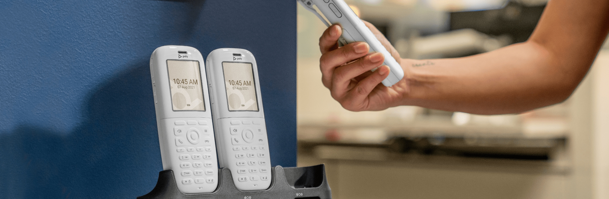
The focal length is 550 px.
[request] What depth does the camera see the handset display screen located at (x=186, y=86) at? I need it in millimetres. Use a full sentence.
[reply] The estimated depth of the handset display screen located at (x=186, y=86) from the camera is 539 millimetres.
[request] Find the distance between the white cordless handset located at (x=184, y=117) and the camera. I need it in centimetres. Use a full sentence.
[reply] The distance from the camera to the white cordless handset located at (x=184, y=117) is 53.0 centimetres.
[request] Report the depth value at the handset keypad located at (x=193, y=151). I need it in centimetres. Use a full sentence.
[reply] In camera coordinates, the handset keypad located at (x=193, y=151) has a depth of 52.7 centimetres.
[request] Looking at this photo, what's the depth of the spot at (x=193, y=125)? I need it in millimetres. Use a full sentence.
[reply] Measured from the camera, the spot at (x=193, y=125) is 534 millimetres away.
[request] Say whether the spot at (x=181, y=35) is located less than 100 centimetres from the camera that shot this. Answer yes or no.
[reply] Yes
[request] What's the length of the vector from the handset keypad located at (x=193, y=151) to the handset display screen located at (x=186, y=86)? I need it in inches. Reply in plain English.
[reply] Straight-line distance, the handset keypad located at (x=193, y=151) to the handset display screen located at (x=186, y=86): 2.6 inches.
